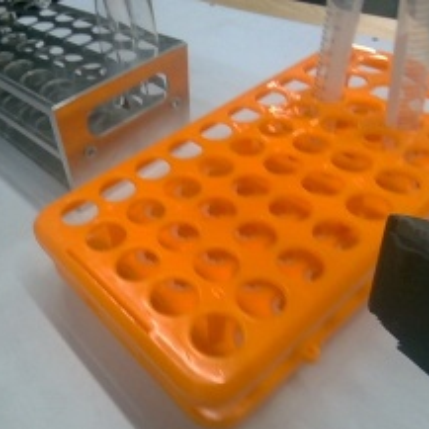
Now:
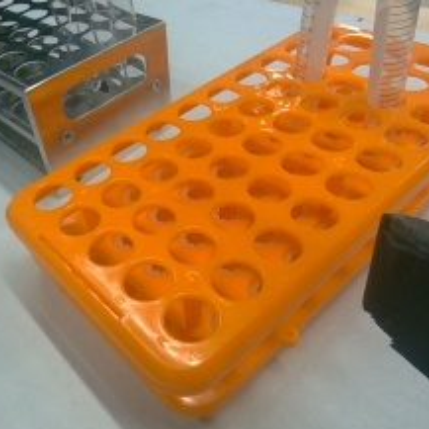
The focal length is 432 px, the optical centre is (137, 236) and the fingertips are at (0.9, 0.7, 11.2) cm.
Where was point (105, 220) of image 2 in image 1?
[131, 236]
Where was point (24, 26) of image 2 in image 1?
[49, 44]
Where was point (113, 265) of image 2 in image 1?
[139, 281]
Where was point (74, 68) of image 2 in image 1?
[99, 86]
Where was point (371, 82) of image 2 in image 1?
[389, 104]
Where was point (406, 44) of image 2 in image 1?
[425, 68]
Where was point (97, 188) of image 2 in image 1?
[123, 204]
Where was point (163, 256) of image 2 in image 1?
[188, 272]
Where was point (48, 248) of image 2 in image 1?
[76, 262]
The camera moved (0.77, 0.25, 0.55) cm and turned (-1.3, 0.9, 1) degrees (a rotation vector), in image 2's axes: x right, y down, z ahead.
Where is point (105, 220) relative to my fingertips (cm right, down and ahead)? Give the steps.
In image 1: (131, 236)
Lens distortion: small
With the camera's turn undone = (131, 236) rotated by (1.3, -0.9, -1) degrees = (124, 226)
Disparity in x = 124 - 105 = 19 px
Pixels from centre = 124 - 137 = -13 px
Depth = (focal length · move right - pixels from centre · move ahead) / disparity = (432 · 0.77 - (-13) · 0.55) / 19 = (332.64 - (-7.15)) / 19 = 339.79 / 19 = 17.9 cm
Right of the camera = (x - centre x) · depth / focal length = (105 - 137) · 17.9 / 432 = -1.3 cm
Down from the camera = (y - centre y) · depth / focal length = (220 - 236) · 17.9 / 432 = -0.7 cm
Offset = (right, down, depth) - fingertips = (-1.3, -0.7, 17.9) - (0.9, 0.7, 11.2) = (-2.2, -1.4, 6.7) cm
Would the fingertips close on that exact spot? no
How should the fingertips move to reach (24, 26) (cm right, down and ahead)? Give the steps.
In image 1: (49, 44)
Lens distortion: small, but the shift is too small to rely on once the turn is undone
Estimated depth ≈ 27.6 cm
Right of the camera ≈ -7.3 cm
Down from the camera ≈ -13.6 cm
Offset = (right, down, depth) - fingertips = (-7.3, -13.6, 27.6) - (0.9, 0.7, 11.2) = (-8.2, -14.3, 16.4) cm
Would the fingertips close on that exact spot? no
